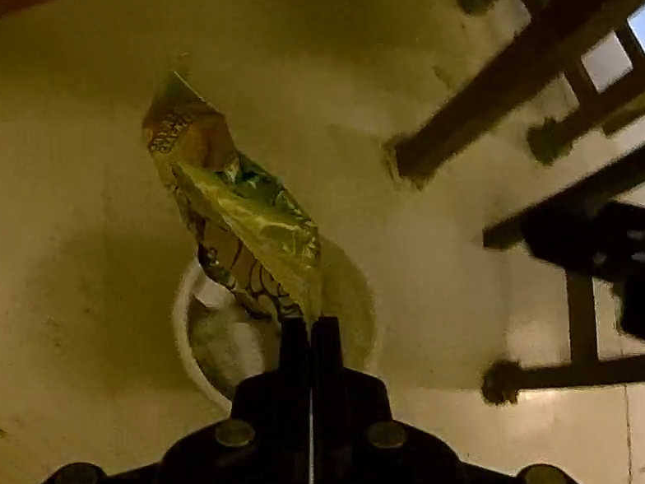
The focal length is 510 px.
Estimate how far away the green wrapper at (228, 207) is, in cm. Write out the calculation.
Real size ≈ 2.3 cm
Endpoints: (194, 237), (270, 173)
Apparent size = √((270 - 194)² + (237 - 173)²) = 99 px
Distance from the camera = focal length · real size / apparent size = 510 · 2.3 / 99 = 11.8 cm
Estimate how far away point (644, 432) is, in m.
0.68
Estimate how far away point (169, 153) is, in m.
0.11
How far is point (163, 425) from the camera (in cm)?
46.5
